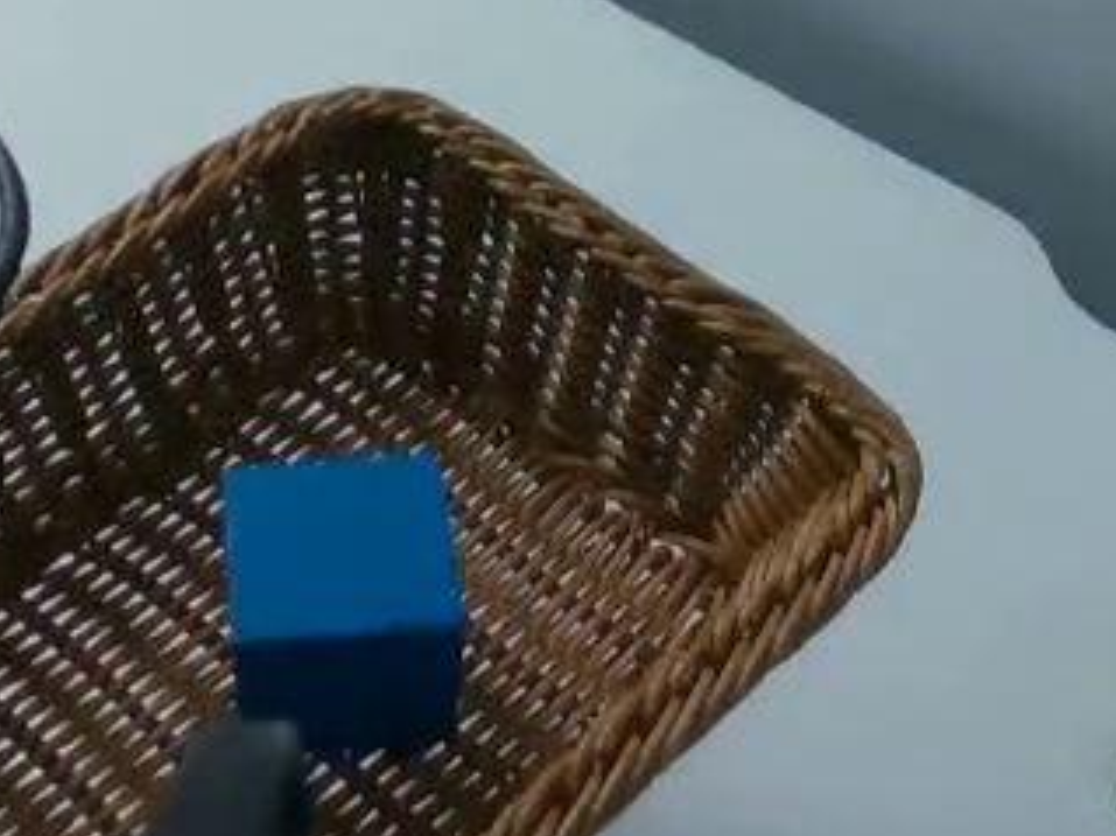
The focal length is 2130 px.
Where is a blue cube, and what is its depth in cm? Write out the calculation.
Position in the image: (341, 543)
Endpoints: (338, 459), (353, 749)
Span in the image = √((353 − 338)² + (749 − 459)²) = 290 px
True span ≈ 6.6 cm
Depth = focal length × true span / span in the image = 2130 × 6.6 / 290 = 48.5 cm
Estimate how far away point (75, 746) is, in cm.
54.3
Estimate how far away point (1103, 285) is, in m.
0.842
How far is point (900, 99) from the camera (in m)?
0.880
